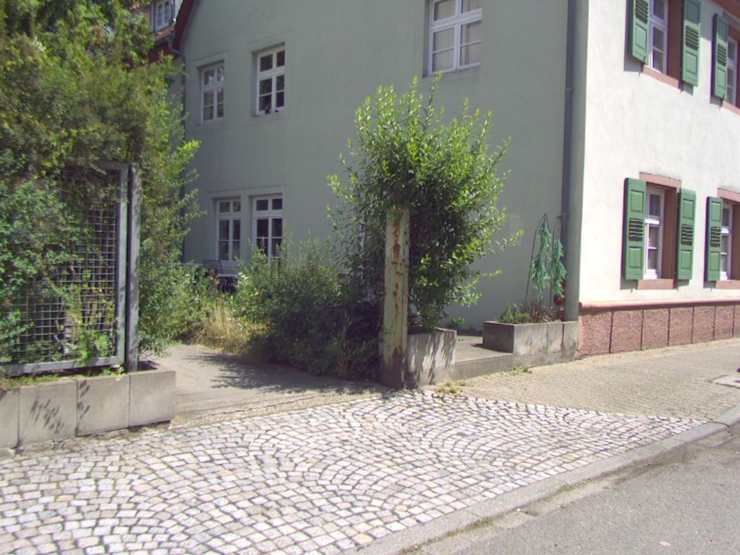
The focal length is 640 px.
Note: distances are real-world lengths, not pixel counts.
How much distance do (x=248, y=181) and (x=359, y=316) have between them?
317 inches

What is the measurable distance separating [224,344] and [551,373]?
452 centimetres

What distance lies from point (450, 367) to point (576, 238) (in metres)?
3.44

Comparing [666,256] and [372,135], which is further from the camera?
[666,256]

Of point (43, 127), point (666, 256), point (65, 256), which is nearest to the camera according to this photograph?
point (43, 127)

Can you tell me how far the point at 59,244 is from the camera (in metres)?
5.39

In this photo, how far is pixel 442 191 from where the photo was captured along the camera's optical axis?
278 inches

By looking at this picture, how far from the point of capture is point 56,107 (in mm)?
4419

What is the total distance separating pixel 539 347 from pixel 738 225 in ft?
25.3

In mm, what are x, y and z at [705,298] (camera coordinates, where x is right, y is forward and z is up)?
(6300, 12488, -373)

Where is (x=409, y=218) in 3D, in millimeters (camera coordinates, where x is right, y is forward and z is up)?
(440, 7431, 657)

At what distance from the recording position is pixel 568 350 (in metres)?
9.44

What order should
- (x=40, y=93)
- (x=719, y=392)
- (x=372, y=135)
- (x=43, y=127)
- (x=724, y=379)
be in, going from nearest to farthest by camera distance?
(x=40, y=93) < (x=43, y=127) < (x=372, y=135) < (x=719, y=392) < (x=724, y=379)

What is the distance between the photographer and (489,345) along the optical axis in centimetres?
884

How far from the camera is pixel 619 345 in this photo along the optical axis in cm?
1049

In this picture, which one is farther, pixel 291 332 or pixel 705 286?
pixel 705 286

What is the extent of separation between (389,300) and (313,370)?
1309mm

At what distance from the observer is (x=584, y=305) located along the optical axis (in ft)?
31.7

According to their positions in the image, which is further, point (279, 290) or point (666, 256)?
point (666, 256)

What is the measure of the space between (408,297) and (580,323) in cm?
373

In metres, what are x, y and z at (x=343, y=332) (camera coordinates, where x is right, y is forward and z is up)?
(-0.33, 7.65, -0.64)

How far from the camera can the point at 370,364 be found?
7499 mm

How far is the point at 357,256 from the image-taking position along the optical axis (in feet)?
24.5
